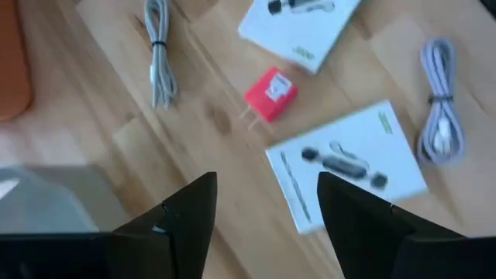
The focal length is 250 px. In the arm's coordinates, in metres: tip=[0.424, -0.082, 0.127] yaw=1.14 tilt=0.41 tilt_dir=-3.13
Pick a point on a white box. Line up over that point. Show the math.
White box: pixel (360, 146)
Where the gripper would land: (286, 165)
Error right in the image ~ 0.066 m
Error up in the image ~ 0.017 m
Image right, in the arm's axes = (cos(yaw), sin(yaw)) = (cos(1.14), sin(1.14)) = (0.418, 0.909)
Image up, in the arm's axes = (-sin(yaw), cos(yaw)) = (-0.909, 0.418)
Move = error right * image right + error up * image up = 0.066 * (0.418, 0.909) + 0.017 * (-0.909, 0.418) = (0.012, 0.067) m
Goal = tip + move = (0.424, -0.082) + (0.012, 0.067) = (0.436, -0.015) m
Distance to move = sqrt(0.012**2 + 0.067**2) = 0.068 m
Lined up before moving (within 0.02 m)? 0.068 >= 0.02, so no
